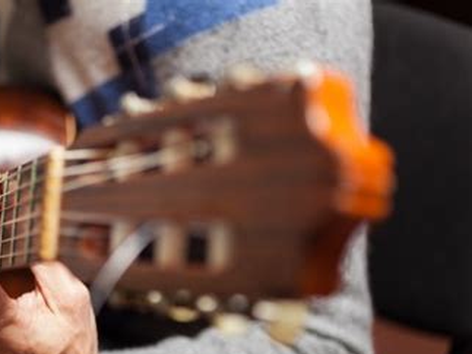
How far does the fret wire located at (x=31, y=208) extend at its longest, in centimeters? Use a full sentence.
The longest measurement of the fret wire located at (x=31, y=208) is around 4.9 centimeters.
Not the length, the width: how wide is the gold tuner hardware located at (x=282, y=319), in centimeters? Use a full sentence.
Measured across, the gold tuner hardware located at (x=282, y=319) comes to 1.6 centimeters.
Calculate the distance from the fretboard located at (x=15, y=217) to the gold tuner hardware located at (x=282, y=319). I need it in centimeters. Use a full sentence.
Taking depth into account, the fretboard located at (x=15, y=217) and the gold tuner hardware located at (x=282, y=319) are 17.1 centimeters apart.
